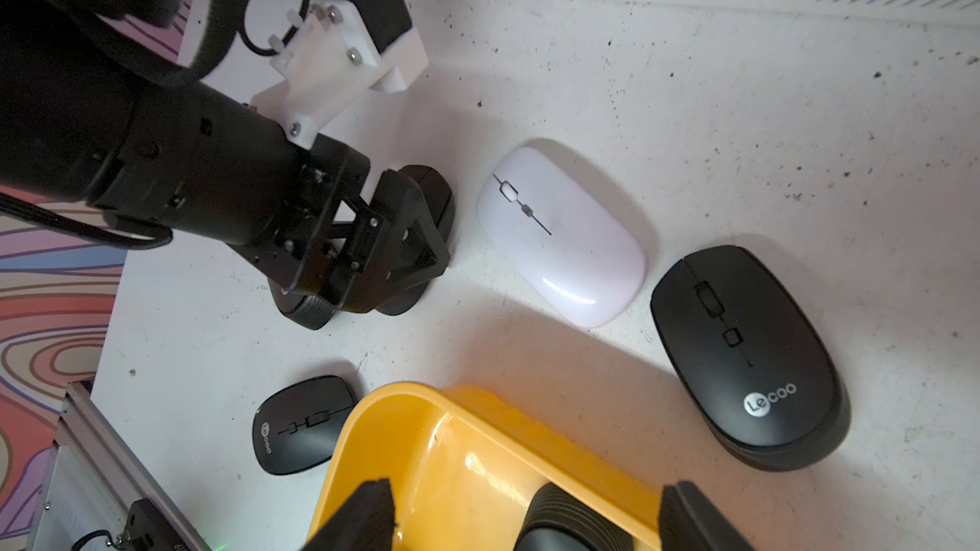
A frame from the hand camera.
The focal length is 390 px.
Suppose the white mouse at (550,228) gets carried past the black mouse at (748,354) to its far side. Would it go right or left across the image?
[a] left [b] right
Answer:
b
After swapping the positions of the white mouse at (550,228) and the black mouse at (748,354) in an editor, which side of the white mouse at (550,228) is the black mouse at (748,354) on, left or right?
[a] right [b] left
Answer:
b
